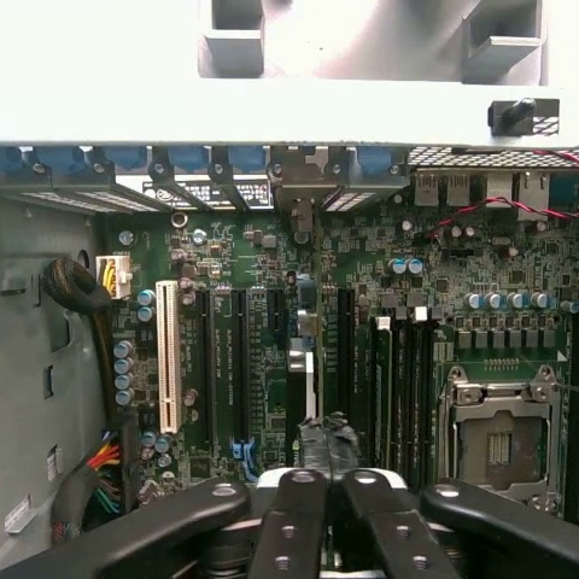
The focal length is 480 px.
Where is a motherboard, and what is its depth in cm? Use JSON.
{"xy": [413, 319], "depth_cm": 27.0}
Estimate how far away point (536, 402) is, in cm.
28.7
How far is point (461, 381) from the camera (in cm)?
28.5
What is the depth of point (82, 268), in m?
0.238
